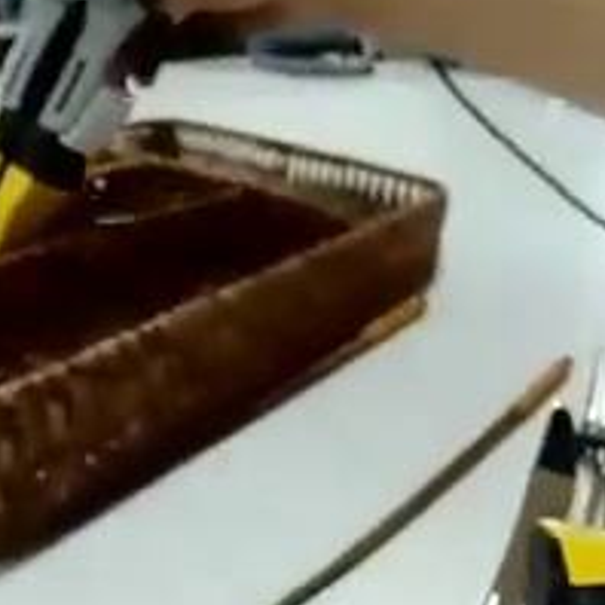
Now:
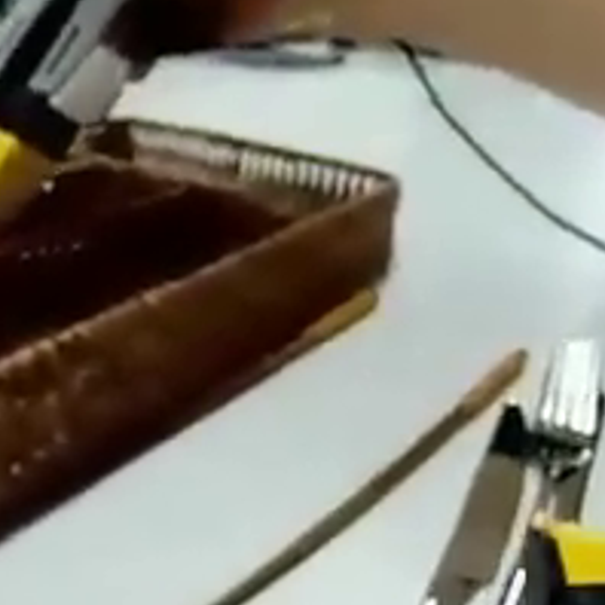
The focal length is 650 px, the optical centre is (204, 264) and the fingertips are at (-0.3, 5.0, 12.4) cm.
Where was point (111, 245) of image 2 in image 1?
[172, 243]
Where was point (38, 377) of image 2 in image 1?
[121, 367]
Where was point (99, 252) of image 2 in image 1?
[160, 248]
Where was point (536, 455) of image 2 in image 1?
[584, 455]
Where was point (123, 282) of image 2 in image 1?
[189, 279]
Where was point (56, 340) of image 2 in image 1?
[138, 331]
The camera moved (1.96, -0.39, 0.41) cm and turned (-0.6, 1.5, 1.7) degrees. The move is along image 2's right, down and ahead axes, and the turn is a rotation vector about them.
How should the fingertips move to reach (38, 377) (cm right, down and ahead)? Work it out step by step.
Match in image 1: (121, 367)
Lens distortion: small
Corrected for the turn = (121, 367) rotated by (0.6, -1.5, -1.7) degrees = (107, 363)
Shift in x = 107 - 38 = 69 px
Pixels from centre = 107 - 204 = -97 px
Depth = (focal length × move right - pixels from centre × move ahead) / shift = (650 × 1.96 - (-97) × 0.41) / 69 = (1274 - (-39.77)) / 69 = 1313.77 / 69 = 19.0 cm
Right of the camera ≈ -5.0 cm
Down from the camera ≈ 3.4 cm
Offset = (right, down, depth) - fingertips = (-5.0, 3.4, 19.0) - (-0.3, 5.0, 12.4) = (-4.7, -1.6, 6.6) cm
Between the fingers? no
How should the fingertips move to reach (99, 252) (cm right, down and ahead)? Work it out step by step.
Match in image 1: (160, 248)
Lens distortion: small
Corrected for the turn = (160, 248) rotated by (0.6, -1.5, -1.7) degrees = (142, 243)
Shift in x = 142 - 99 = 43 px
Pixels from centre = 142 - 204 = -62 px
Depth = (focal length × move right - pixels from centre × move ahead) / shift = (650 × 1.96 - (-62) × 0.41) / 43 = (1274 - (-25.42)) / 43 = 1299.42 / 43 = 30.2 cm
Right of the camera = (x - centre x) × depth / focal length = (99 - 204) × 30.2 / 650 = -4.9 cm
Down from the camera = (y - centre y) × depth / focal length = (252 - 264) × 30.2 / 650 = -0.6 cm
Offset = (right, down, depth) - fingertips = (-4.9, -0.6, 30.2) - (-0.3, 5.0, 12.4) = (-4.6, -5.6, 17.8) cm
Between the fingers? no
